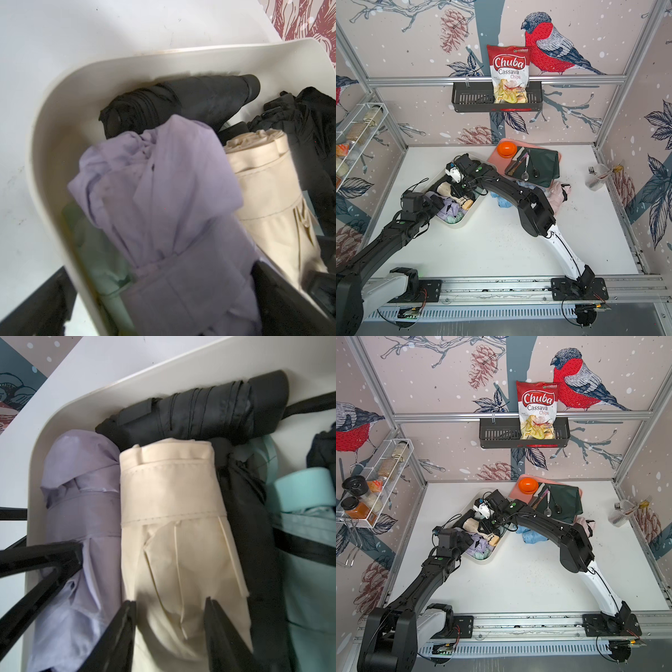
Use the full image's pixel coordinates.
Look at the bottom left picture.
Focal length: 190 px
Q1. Forward gap along the gripper's axis between gripper tips and the box at column 34, row 458 (cm)? Just the number.
A1. 10.4

Q2. Which direction, left or right, aligns the end effector with the box at column 34, row 458?
A2. left

Q3. How far above or below the gripper's pointing line is the box at column 34, row 458 in the wrist camera image (cm)? Just the number. Positive means down.
A3. -4.5

